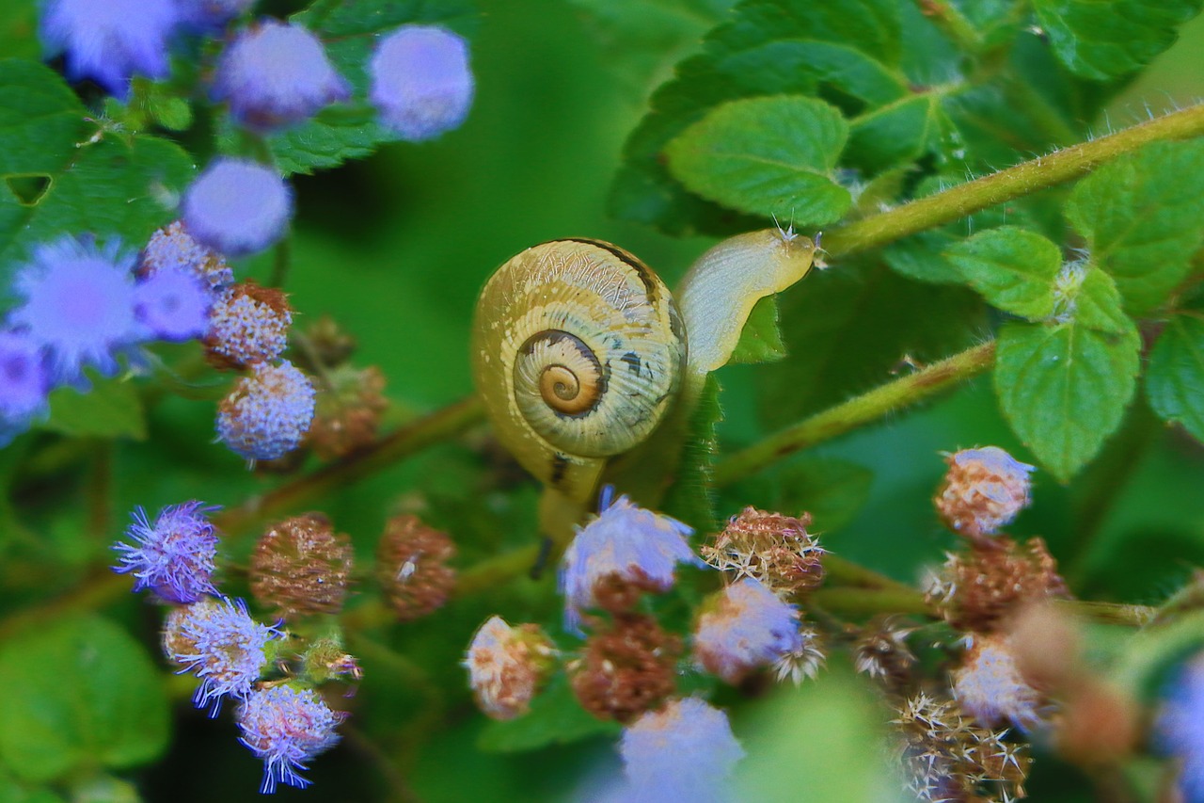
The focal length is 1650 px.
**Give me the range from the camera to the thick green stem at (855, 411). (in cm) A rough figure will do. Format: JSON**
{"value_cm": 10}

